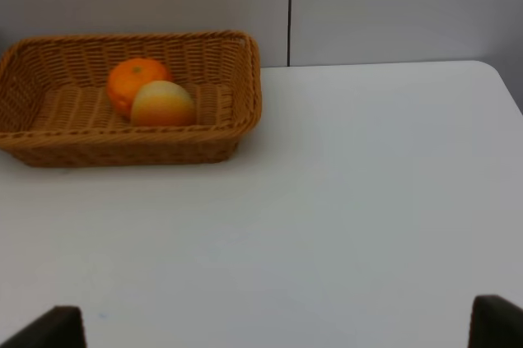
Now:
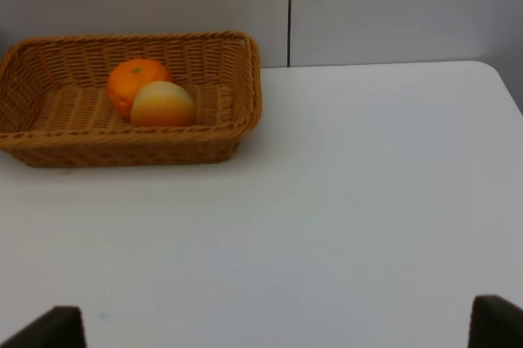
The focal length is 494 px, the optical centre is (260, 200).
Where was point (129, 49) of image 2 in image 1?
[129, 49]
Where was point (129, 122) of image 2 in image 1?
[129, 121]
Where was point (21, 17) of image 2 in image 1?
[20, 17]
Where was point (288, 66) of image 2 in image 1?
[288, 65]
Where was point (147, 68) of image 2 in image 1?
[146, 68]
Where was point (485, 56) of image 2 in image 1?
[486, 55]
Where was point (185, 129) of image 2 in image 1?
[185, 129]
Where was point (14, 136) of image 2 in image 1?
[14, 135]
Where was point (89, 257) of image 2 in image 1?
[88, 257]
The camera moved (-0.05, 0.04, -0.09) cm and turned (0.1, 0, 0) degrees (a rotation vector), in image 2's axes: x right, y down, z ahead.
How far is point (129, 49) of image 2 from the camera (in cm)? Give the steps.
Same point in image 1: (129, 49)
Lens distortion: small
With the camera's turn undone = (129, 49) rotated by (-0.1, 0, 0) degrees = (129, 50)
Disparity in y = 50 − 49 = 1 px, too small to triangulate
Depth ≈ 61.1 cm
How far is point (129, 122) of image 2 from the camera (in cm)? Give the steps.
Same point in image 1: (129, 121)
Lens distortion: small
With the camera's turn undone = (129, 121) rotated by (-0.1, 0, 0) degrees = (129, 122)
Disparity in x = 129 − 129 = 0 px, too small to triangulate
Depth ≈ 58.7 cm
